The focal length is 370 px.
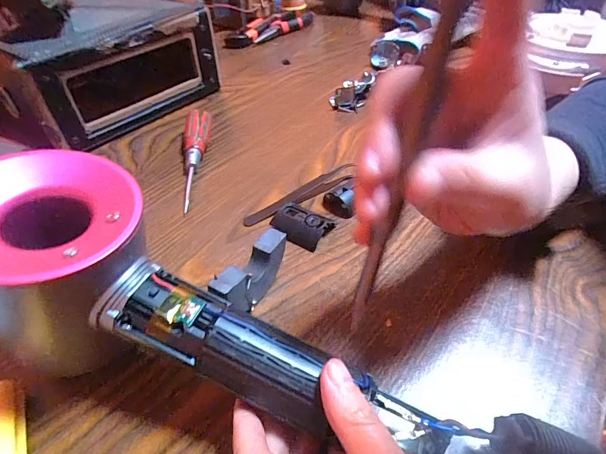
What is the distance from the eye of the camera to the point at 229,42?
0.57m

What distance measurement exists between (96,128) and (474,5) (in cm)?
56.9

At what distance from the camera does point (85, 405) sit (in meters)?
0.20

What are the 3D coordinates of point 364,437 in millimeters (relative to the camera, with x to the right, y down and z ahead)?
(22, 76, 131)

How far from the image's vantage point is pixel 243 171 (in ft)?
1.14

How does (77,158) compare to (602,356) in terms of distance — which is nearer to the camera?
(77,158)

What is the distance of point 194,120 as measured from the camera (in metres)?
0.38

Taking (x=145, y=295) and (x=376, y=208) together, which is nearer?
(x=376, y=208)

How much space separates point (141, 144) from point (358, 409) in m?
0.35

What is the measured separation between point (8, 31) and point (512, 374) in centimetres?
48.7

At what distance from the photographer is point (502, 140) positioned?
0.473ft

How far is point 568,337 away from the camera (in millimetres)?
219

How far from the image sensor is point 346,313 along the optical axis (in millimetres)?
235

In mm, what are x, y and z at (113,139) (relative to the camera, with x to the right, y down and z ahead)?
(-198, -91, 381)

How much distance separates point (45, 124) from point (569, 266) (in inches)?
17.44

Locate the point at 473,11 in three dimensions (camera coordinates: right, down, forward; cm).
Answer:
(26.3, -33.2, 56.4)

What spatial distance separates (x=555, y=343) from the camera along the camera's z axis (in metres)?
0.21

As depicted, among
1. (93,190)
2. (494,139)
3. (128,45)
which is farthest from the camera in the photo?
(128,45)

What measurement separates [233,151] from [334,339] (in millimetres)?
228

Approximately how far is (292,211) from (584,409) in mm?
212

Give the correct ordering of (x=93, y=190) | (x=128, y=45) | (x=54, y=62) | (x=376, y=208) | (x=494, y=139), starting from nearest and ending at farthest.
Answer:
(x=376, y=208), (x=494, y=139), (x=93, y=190), (x=54, y=62), (x=128, y=45)

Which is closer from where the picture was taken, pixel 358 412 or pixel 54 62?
pixel 358 412

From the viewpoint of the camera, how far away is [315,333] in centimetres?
22.4
